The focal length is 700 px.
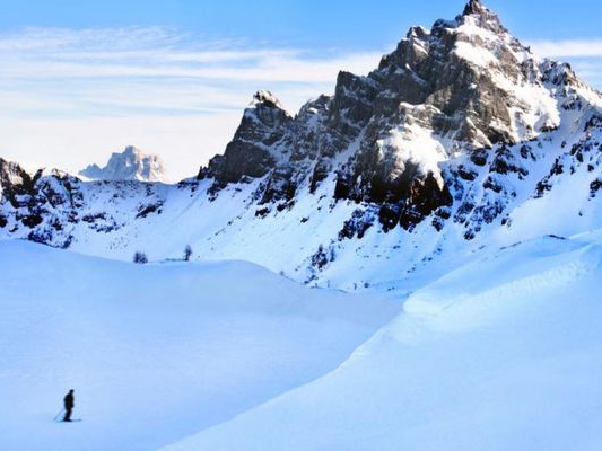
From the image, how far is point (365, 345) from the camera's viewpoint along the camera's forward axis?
23.3 metres

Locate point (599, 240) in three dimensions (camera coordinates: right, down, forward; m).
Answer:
(11.73, 0.60, 27.22)

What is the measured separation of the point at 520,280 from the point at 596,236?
8056 mm

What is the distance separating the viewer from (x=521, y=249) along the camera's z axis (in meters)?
31.2

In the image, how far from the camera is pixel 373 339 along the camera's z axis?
23.5 metres

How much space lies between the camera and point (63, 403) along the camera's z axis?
29896 mm

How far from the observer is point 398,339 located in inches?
896

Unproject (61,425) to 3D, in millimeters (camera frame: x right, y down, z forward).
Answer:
(-9448, 7918, 28048)

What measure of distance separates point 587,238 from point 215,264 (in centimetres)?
2600

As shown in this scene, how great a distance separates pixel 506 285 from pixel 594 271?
2932 mm

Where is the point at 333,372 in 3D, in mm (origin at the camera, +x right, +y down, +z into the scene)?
(1020, 4580, 21775)

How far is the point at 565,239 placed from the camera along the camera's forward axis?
104ft

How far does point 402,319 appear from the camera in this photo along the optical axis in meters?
24.5

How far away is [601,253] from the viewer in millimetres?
23642

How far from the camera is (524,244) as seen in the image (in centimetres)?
3247
